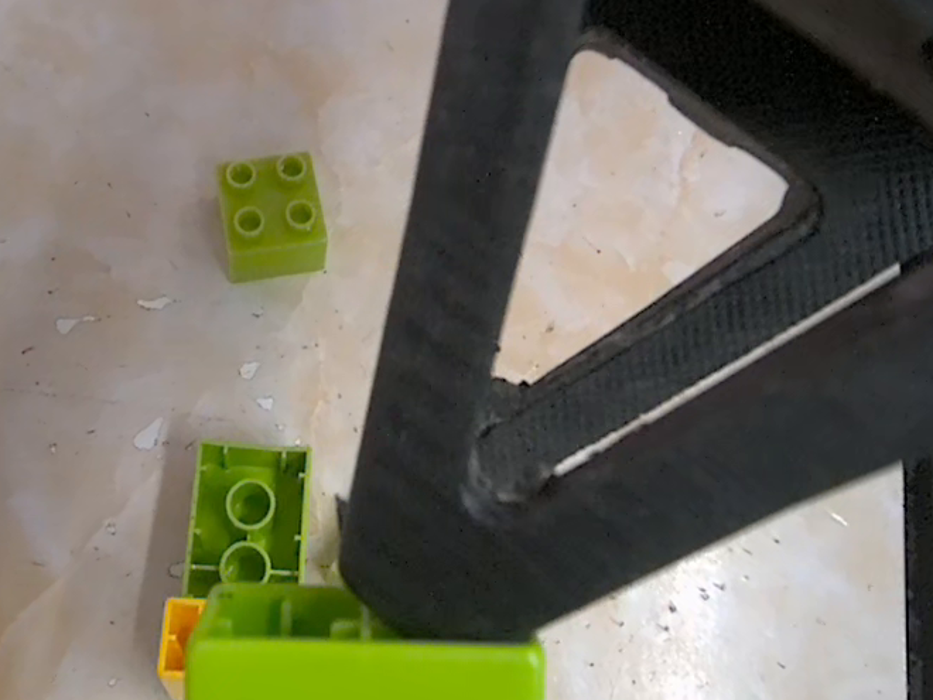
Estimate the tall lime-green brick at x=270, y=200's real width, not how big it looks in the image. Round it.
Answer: around 0.03m
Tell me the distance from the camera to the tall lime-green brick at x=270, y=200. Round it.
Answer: around 0.30m
